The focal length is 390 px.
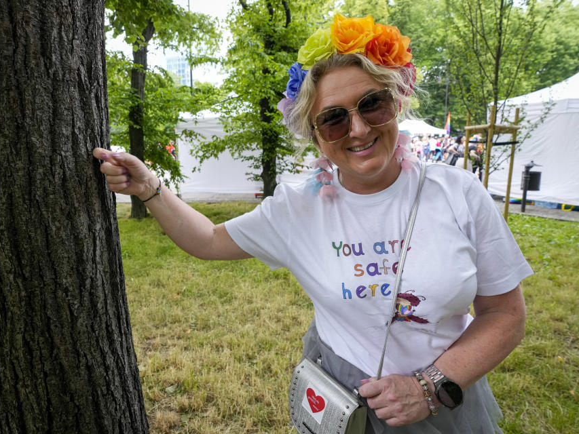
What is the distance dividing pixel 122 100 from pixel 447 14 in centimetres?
593

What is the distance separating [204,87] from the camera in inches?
346

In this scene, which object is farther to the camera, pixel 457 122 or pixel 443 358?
pixel 457 122

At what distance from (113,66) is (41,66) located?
258 inches

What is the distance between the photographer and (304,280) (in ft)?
5.02

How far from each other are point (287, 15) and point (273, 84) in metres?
2.36

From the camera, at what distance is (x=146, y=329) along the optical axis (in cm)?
365

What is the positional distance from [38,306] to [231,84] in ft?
26.2

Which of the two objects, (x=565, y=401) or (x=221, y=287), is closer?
(x=565, y=401)

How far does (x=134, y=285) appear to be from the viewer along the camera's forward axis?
15.6ft

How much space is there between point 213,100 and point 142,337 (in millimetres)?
6351

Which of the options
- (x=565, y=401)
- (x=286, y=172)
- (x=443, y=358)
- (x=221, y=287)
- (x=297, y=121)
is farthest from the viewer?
(x=286, y=172)

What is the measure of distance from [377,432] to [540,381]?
87.6 inches

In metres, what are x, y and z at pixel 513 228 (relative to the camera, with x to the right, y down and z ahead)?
(4.44, 0.22, 7.87)

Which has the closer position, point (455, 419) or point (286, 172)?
point (455, 419)

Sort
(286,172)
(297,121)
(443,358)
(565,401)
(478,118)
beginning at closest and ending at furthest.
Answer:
(443,358) < (297,121) < (565,401) < (478,118) < (286,172)

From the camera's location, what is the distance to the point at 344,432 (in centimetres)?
130

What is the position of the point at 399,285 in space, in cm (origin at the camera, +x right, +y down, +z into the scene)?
(37, 23, 134)

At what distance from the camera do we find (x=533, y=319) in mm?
3879

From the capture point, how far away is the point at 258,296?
14.6ft

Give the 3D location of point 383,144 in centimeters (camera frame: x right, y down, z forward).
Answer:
(35, -27, 146)

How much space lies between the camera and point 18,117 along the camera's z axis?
3.88 ft

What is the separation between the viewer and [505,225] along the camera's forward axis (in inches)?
54.8
